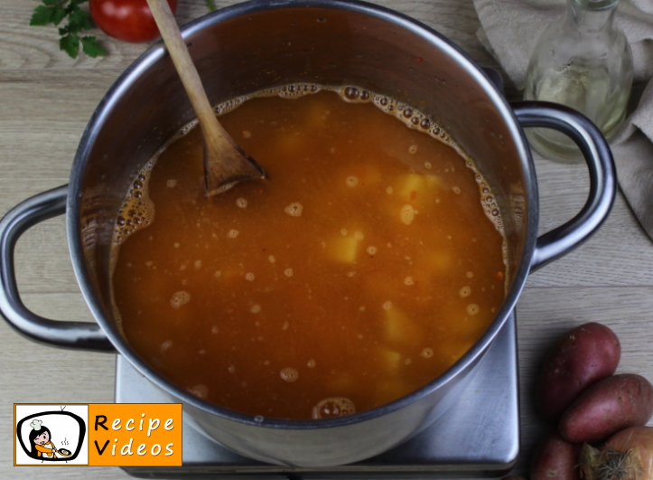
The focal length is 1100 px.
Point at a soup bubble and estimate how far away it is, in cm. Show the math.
Position in the image: (333, 408)
Edges: (312, 411), (354, 405)
Size in pixels = sqrt((354 - 312)^2 + (411 - 405)^2) = 42 px
Physical size ≈ 2.3 cm
Depth = focal length * physical size / size in pixels = 1100 * 2.3 / 42 = 60.2 cm
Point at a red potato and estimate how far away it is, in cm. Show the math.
Position in the image: (576, 367)
Edges: (539, 409), (609, 328)
Size in pixels = sqrt((609 - 539)^2 + (409 - 328)^2) = 107 px
Physical size ≈ 6.3 cm
Depth = focal length * physical size / size in pixels = 1100 * 6.3 / 107 = 64.8 cm
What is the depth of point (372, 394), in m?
0.601
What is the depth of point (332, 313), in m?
0.617
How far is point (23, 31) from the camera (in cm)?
73.8
